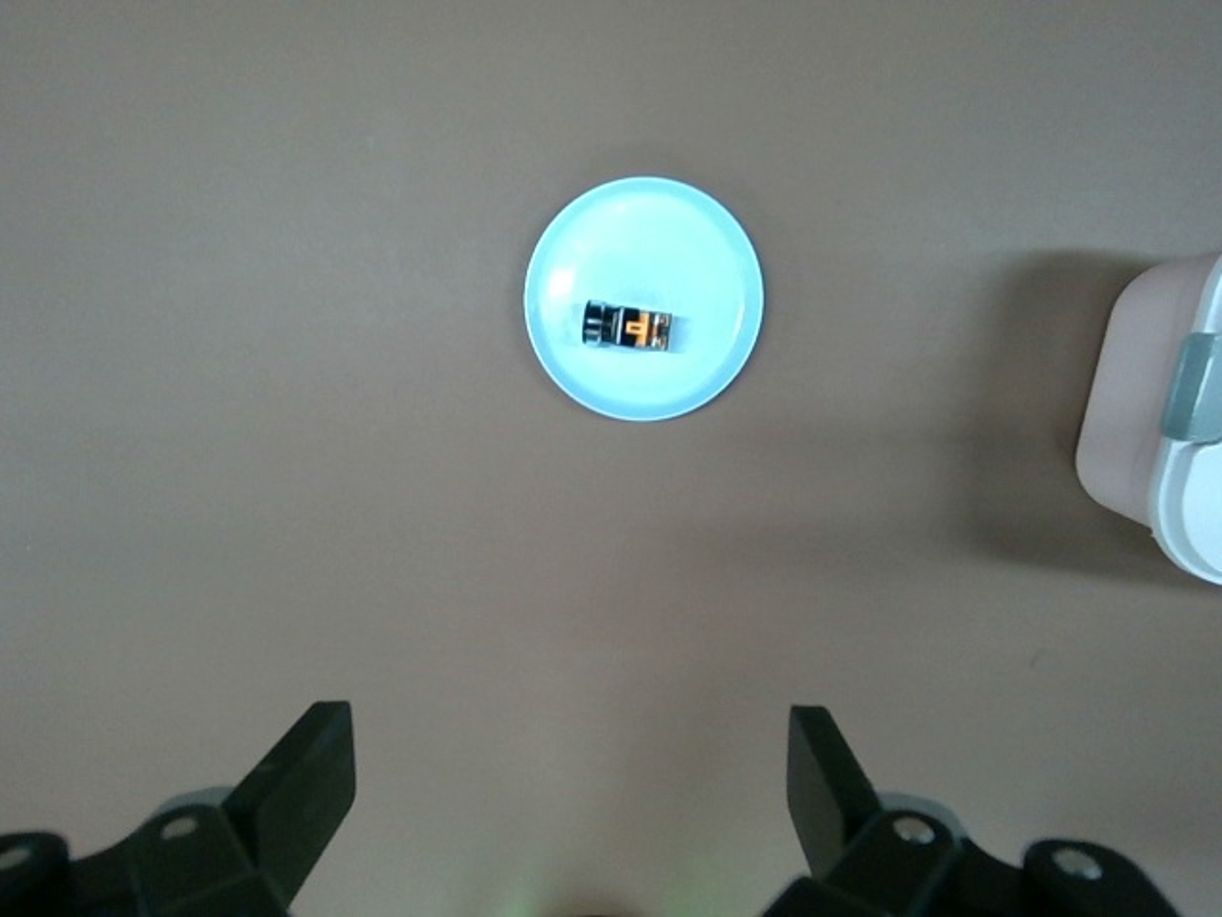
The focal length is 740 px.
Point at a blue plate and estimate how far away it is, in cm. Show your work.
Pixel: (642, 243)
Opposite edges: (644, 178), (644, 419)
Span in the image = 419 - 178 = 241 px
Real span ≈ 18.4 cm
Depth = focal length × real span / span in the image = 740 × 18.4 / 241 = 56.5 cm
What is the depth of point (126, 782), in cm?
67.5
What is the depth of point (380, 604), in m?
0.64
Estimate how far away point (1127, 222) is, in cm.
57.2
